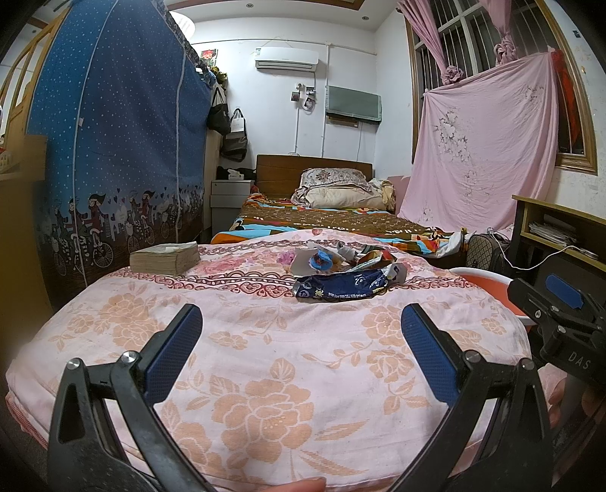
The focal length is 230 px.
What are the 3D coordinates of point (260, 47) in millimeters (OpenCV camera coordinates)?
(-481, -2443, 2142)

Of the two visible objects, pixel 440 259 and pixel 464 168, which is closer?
pixel 440 259

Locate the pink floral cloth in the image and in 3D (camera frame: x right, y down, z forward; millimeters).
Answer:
(264, 363), at (-26, 93, 160)

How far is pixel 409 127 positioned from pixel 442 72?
725 millimetres

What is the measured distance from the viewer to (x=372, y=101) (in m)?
2.512

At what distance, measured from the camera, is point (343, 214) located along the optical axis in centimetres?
188.9

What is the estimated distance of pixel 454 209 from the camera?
138.7 centimetres

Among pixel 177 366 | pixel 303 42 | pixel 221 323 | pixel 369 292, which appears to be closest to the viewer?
pixel 177 366

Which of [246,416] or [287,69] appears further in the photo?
[287,69]

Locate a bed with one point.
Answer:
[333, 219]

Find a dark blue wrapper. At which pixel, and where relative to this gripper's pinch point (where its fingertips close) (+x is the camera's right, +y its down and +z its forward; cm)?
(341, 289), offset (5.0, 2.3, 13.9)

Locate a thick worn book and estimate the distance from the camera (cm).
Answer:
[164,257], 30.8 cm

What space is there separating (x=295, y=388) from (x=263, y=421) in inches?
1.47

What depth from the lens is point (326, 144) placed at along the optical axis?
2.696 meters

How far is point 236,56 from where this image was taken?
224.6cm

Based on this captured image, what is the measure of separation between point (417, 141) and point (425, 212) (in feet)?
2.332

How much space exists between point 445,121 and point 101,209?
2210 millimetres

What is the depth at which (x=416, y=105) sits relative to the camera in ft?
5.752

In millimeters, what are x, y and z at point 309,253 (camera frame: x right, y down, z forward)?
(15, 17, 338)

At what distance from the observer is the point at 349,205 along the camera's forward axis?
87.21 inches

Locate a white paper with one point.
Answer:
(300,260)

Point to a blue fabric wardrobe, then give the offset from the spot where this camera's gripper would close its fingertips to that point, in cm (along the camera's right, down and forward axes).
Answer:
[113,151], offset (-68.7, -36.9, 47.9)

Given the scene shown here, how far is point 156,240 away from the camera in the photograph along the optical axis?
1.020 m
